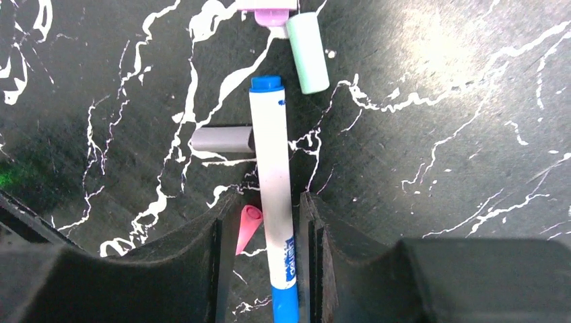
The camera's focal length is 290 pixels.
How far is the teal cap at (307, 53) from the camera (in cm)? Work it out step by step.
Real size ≈ 1.2 cm
Edges: (293, 56), (323, 50)
Apparent size = √((323 - 293)² + (56 - 50)²) = 31 px
Distance = focal length × real size / apparent size = 290 × 1.2 / 31 = 11.2 cm
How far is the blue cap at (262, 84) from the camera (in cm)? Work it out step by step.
Real size ≈ 1.3 cm
Edges: (251, 84), (281, 84)
Apparent size = 281 - 251 = 30 px
Distance = focal length × real size / apparent size = 290 × 1.3 / 30 = 12.6 cm
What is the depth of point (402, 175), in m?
0.14
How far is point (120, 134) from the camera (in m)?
0.16
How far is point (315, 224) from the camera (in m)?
0.10
